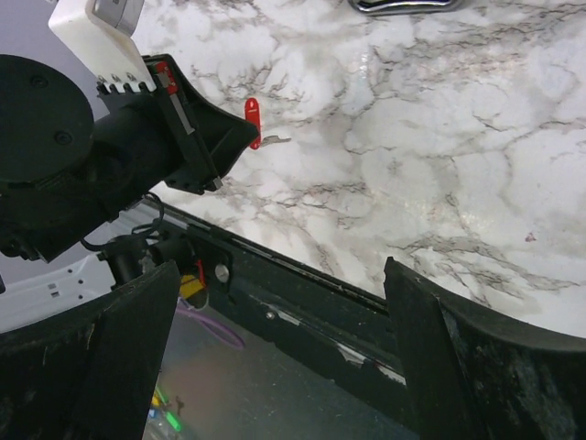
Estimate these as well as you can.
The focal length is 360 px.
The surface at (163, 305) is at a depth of 0.130 m.
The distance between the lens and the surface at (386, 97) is 0.340 m.
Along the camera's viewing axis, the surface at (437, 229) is 0.337 m out.
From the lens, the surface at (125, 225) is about 0.722 m away.
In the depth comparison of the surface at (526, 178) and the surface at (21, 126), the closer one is the surface at (21, 126).
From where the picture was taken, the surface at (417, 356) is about 0.110 m away.
